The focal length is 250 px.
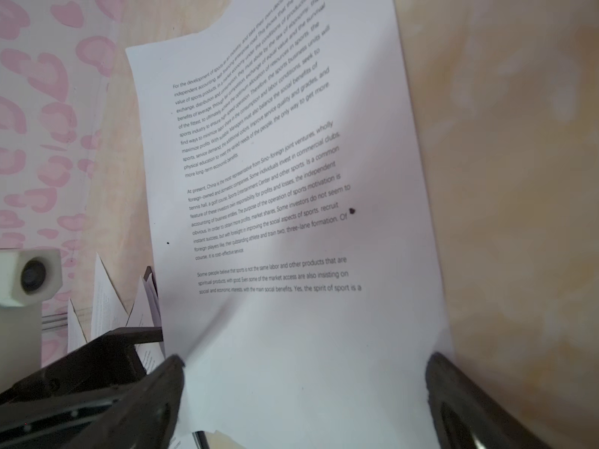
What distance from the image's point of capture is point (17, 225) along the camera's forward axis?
551 millimetres

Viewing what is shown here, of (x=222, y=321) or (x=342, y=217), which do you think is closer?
(x=342, y=217)

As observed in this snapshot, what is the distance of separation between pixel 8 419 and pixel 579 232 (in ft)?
0.704

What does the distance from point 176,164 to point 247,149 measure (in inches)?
4.09

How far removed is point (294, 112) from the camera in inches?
5.56

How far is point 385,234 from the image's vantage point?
0.107 m

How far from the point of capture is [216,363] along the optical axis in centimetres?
19.5

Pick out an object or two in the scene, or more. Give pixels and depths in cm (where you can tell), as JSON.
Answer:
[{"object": "pink patterned wall", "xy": [5, 116]}, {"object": "dark bar", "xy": [142, 333], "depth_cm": 19.8}, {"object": "printed sheet", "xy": [288, 233], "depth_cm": 14.4}, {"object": "beige marbled table", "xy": [530, 155], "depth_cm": 7.6}]

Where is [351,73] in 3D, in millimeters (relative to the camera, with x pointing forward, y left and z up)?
(118, -24, 67)

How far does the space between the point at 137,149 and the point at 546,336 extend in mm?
391

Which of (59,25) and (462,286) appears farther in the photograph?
(59,25)

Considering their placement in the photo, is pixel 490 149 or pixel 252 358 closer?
pixel 490 149

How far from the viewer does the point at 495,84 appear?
0.082 meters

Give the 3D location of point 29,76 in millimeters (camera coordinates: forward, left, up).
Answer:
(404, 425, 219)

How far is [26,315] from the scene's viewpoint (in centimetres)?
16.0

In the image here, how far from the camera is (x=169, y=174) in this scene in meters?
0.245

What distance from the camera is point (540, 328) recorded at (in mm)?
75

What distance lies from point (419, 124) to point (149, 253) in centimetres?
30.1
